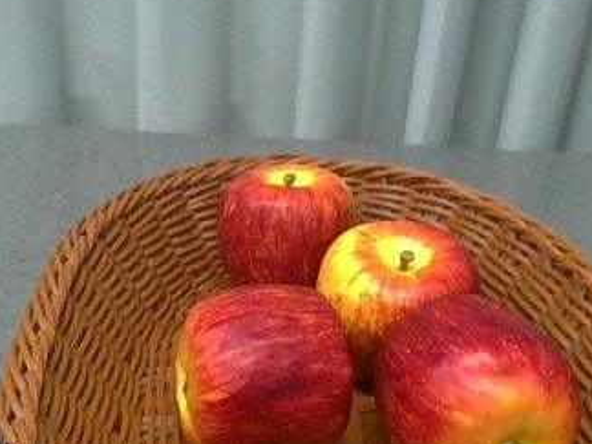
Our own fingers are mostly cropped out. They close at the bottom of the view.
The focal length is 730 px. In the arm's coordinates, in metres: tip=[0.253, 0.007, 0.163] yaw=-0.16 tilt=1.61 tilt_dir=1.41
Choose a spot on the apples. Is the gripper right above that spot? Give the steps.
Apples: pixel (267, 373)
Going straight down, the gripper lands: below the image
Gap right in the image ≈ 0.008 m
Gap up in the image ≈ 0.126 m
Image right, in the arm's axes = (cos(yaw), sin(yaw)) = (cos(-0.16), sin(-0.16)) = (0.987, -0.159)
Image up, in the arm's axes = (-sin(yaw), cos(yaw)) = (0.159, 0.987)
Move = gap right · image right + gap up · image up = 0.008 · (0.987, -0.159) + 0.126 · (0.159, 0.987) = (0.028, 0.123) m
Goal = tip + move = (0.253, 0.007) + (0.028, 0.123) = (0.281, 0.130) m
Length of the move = √(0.028² + 0.123²) = 0.126 m
Lined up (within 0.02 m)? 0.126 ≥ 0.02, so no
